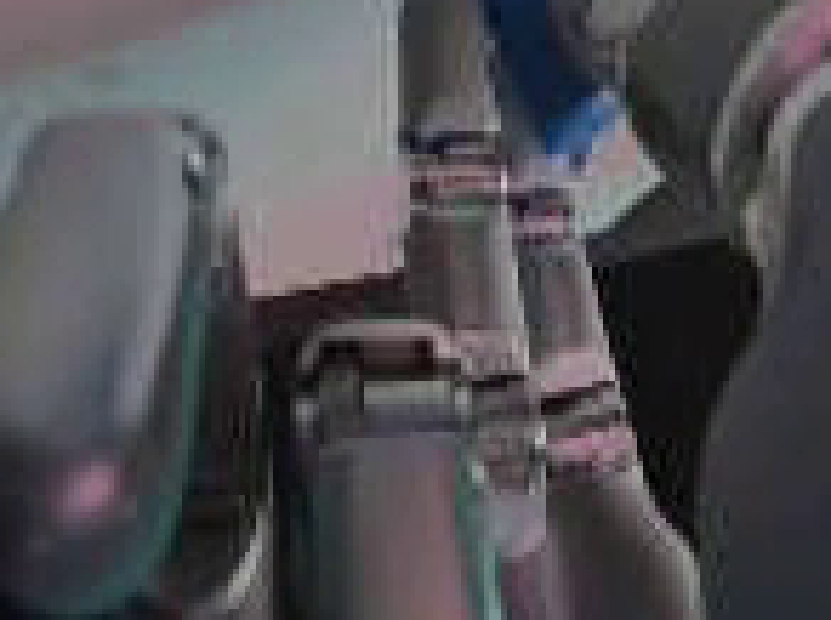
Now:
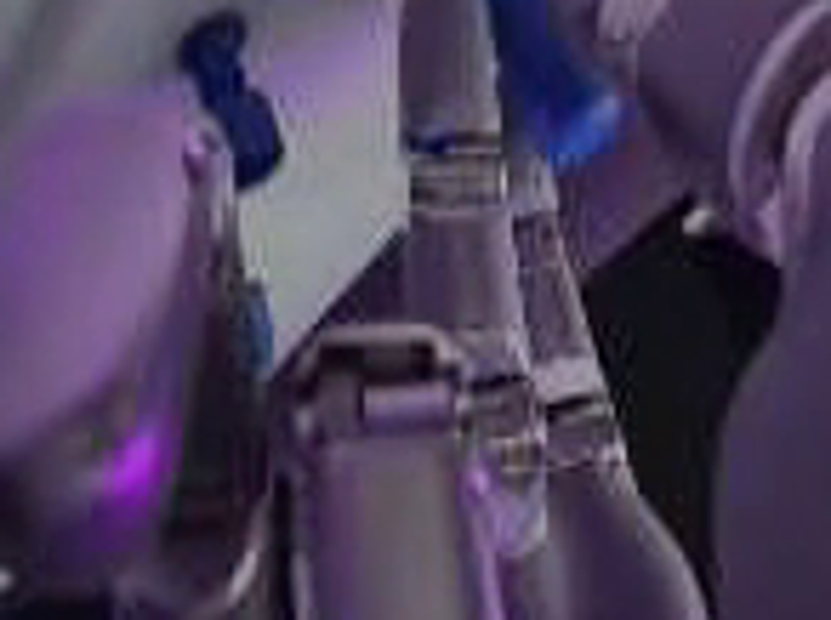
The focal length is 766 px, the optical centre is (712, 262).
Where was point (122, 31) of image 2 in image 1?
out of view
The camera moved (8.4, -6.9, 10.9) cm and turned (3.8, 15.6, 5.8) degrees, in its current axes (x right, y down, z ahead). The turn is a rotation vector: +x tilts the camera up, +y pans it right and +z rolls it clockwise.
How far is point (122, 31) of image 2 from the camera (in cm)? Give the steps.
Match in image 1: out of view, so can't triangulate
Depth by eye ≈ 9.1 cm
